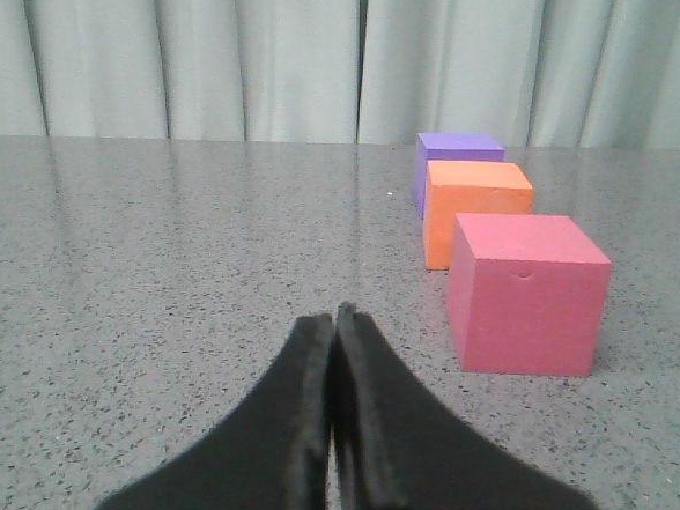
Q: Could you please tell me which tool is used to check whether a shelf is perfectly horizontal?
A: A spirit level
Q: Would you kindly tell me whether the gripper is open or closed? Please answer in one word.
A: Closed
Q: Which one is closer to the lens, the purple block at 457,142 or pixel 245,60, in this image? Answer in JSON.
A: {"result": "purple block at 457,142"}
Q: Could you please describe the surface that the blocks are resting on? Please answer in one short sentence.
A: The blocks are resting on a grey, speckled surface.
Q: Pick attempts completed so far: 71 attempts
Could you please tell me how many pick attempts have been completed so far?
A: 71 attempts
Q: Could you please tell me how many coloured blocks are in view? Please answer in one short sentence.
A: There are three coloured blocks in view.
